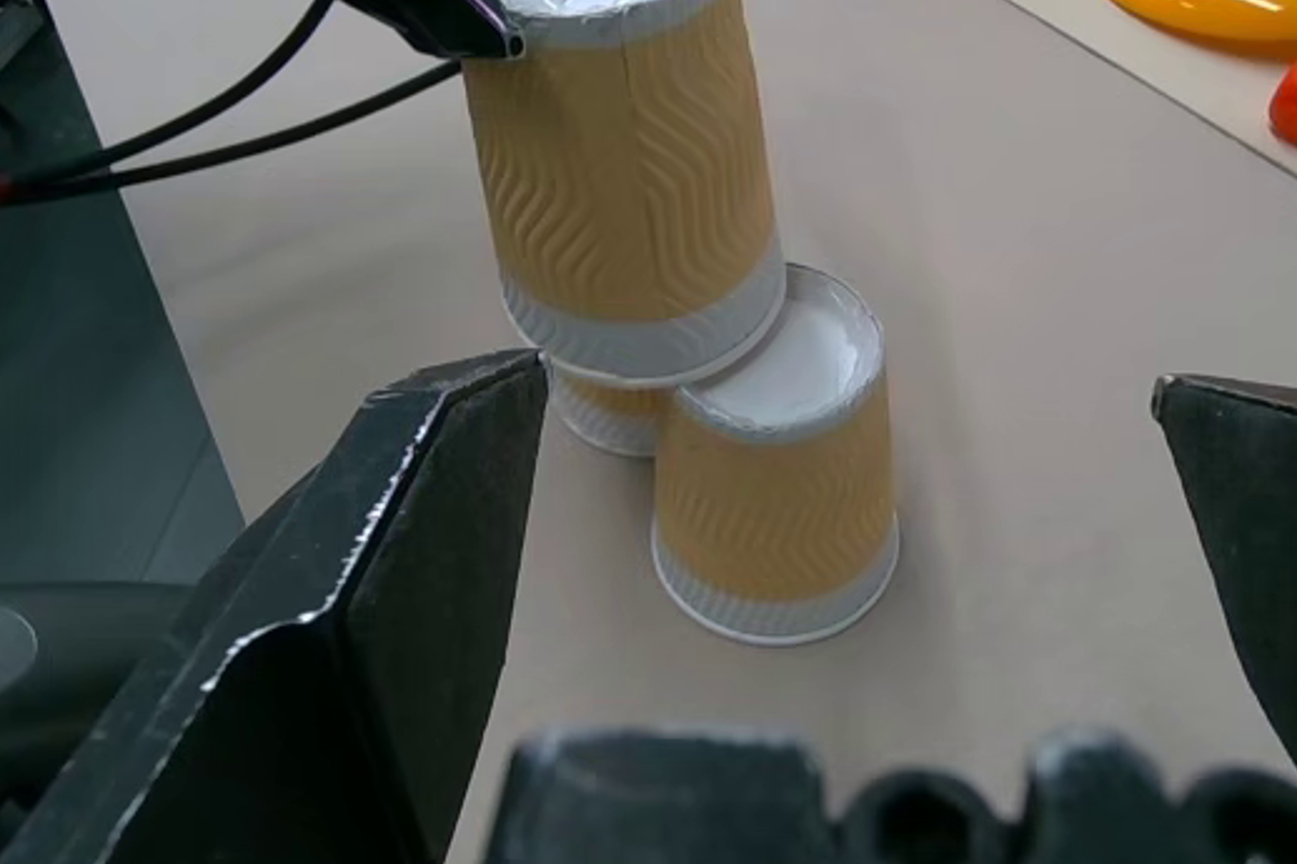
Width of the cup near column 777, row 539 greater than 0.078 meters? (yes/no)

No

